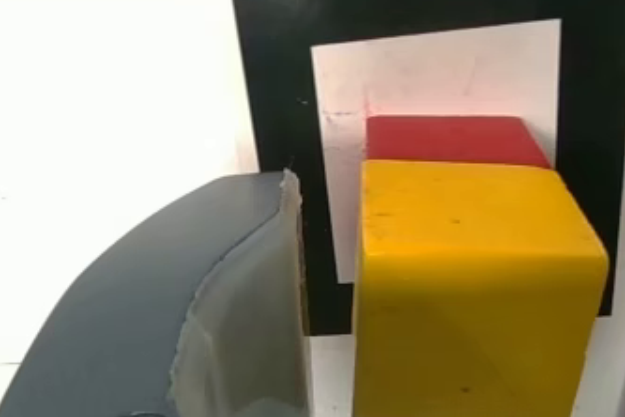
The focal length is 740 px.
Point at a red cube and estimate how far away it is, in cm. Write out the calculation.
Position in the image: (453, 139)
Edges: (367, 134), (540, 143)
Size in pixels = √((540 − 367)² + (143 − 134)²) = 173 px
Actual size ≈ 4.0 cm
Depth = focal length × actual size / size in pixels = 740 × 4.0 / 173 = 17.1 cm
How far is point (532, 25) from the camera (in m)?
0.18
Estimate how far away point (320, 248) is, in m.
0.21
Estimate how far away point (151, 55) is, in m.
0.19
